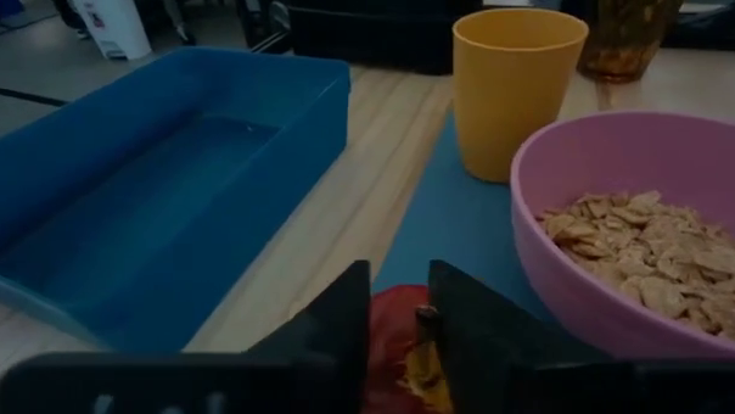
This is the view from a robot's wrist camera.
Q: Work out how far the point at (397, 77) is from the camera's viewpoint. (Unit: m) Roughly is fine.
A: 0.46 meters or so.
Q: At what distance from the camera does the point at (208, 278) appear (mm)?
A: 214 millimeters.
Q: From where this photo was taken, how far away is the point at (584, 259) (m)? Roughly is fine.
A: Roughly 0.19 meters.
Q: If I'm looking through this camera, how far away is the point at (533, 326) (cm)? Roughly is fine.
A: About 7 centimeters from the camera.
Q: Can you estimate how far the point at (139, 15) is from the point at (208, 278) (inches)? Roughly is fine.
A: Straight line: 159 inches.
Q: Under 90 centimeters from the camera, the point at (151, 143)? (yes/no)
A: Yes
